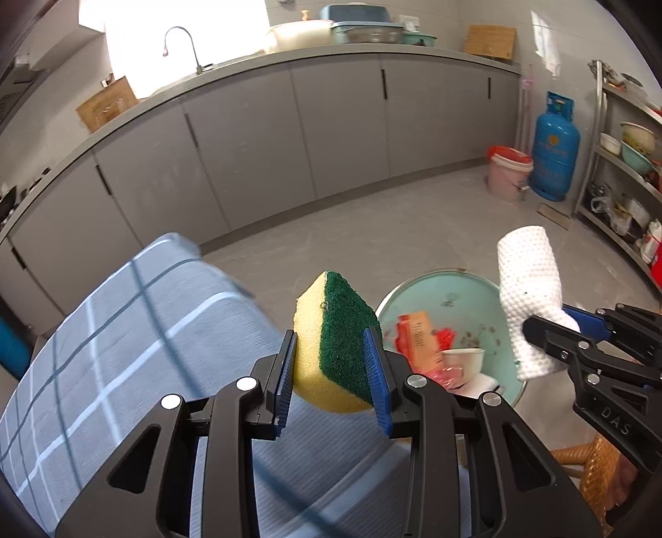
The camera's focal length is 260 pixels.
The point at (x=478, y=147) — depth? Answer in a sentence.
I'd say 1310 mm.
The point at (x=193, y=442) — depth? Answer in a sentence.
I'd say 61 mm.
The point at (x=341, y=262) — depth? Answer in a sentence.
I'd say 969 mm.
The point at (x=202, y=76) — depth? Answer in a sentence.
I'd say 627 mm.
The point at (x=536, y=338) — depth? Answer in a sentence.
I'd say 115 mm.
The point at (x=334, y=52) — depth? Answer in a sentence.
I'd say 731 mm.
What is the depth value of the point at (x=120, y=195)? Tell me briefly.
Roughly 761 mm.
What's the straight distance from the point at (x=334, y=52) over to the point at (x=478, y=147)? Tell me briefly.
Around 1117 mm, point to point.
